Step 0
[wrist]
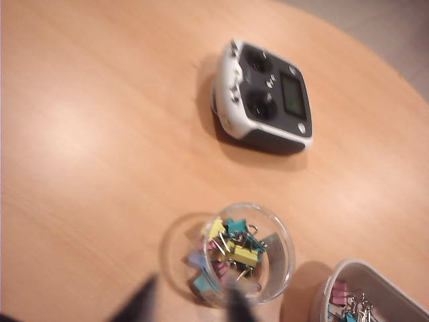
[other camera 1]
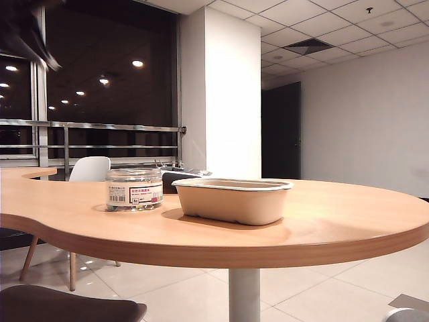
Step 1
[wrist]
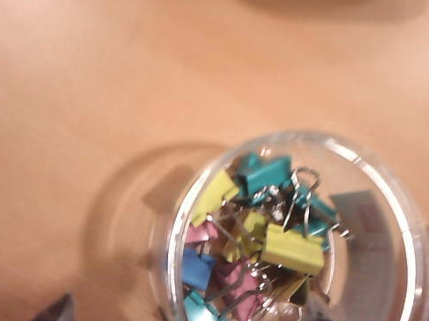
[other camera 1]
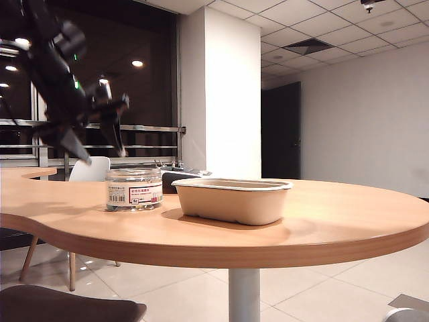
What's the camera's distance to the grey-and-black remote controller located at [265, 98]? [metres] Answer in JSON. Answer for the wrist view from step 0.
{"answer_m": 0.435}

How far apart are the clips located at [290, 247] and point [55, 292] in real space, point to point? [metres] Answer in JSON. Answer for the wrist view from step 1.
{"answer_m": 0.103}

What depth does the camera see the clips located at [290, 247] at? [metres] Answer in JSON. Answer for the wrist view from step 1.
{"answer_m": 0.169}

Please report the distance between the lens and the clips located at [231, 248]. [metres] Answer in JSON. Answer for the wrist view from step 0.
{"answer_m": 0.341}

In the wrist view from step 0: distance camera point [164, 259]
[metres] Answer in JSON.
{"answer_m": 0.332}

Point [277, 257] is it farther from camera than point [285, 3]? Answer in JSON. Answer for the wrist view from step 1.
{"answer": false}

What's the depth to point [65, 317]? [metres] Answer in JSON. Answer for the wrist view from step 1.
{"answer_m": 0.093}

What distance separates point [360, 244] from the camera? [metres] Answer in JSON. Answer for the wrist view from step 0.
{"answer_m": 0.441}

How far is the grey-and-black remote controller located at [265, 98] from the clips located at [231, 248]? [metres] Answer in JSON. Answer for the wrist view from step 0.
{"answer_m": 0.217}

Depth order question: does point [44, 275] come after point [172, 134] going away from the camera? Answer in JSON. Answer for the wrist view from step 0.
{"answer": false}

